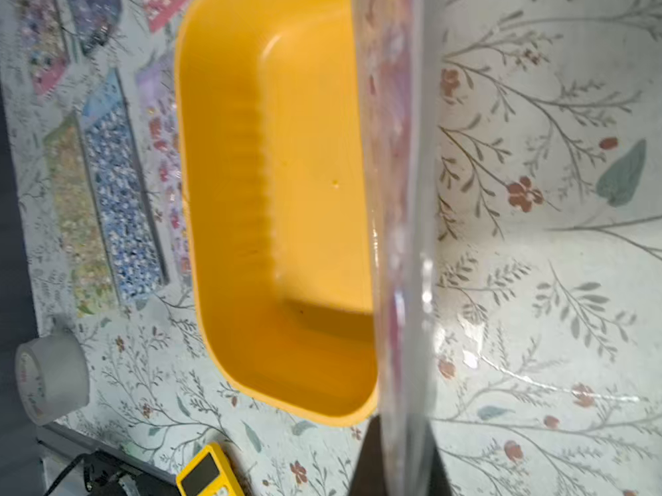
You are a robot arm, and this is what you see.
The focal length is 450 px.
Query: How far does the spot at [68, 100] lie from the point of view of this shot (inches)?
Result: 22.9 in
Query: How far does the spot at [656, 451] lie from the point of view of this shot (inches)?
Result: 8.4 in
Query: How far does the spot at [495, 117] lie from the point of view of this shot (inches)?
Result: 9.2 in
Query: How far does the spot at [485, 165] lie from the point of view of this shot (inches)?
Result: 9.5 in
Query: How far does the spot at [176, 134] lie from the point of view of this shot (inches)?
Result: 17.3 in
